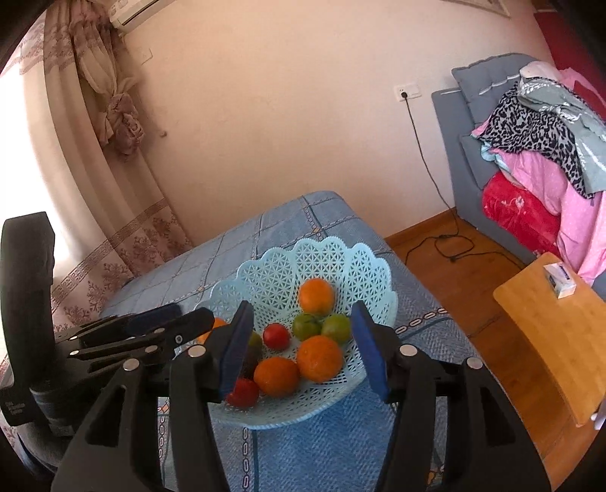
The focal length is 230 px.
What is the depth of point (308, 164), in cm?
120.4
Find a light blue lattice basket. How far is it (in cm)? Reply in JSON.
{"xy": [268, 282], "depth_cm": 28.8}
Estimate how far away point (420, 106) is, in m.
1.063
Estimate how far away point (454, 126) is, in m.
1.016
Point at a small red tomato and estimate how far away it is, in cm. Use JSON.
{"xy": [276, 337], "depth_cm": 21.4}
